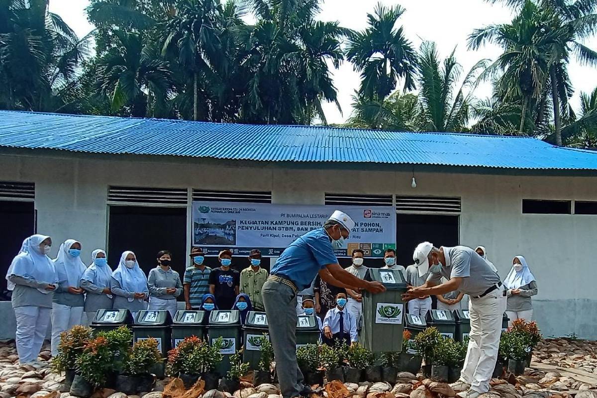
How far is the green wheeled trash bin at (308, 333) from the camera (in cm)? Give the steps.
Opposite edges: (308, 315), (308, 344)
Real span ≈ 32.3 cm
Apparent span = 344 - 315 = 29 px
Focal length ≈ 550 px
Depth = focal length · real span / apparent span = 550 · 32.3 / 29 = 612.6 cm
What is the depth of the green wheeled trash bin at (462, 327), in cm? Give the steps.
Opposite edges: (459, 309), (463, 341)
Real span ≈ 40.0 cm
Apparent span = √((463 - 459)² + (341 - 309)²) = 32 px
Depth = focal length · real span / apparent span = 550 · 40.0 / 32 = 687.5 cm
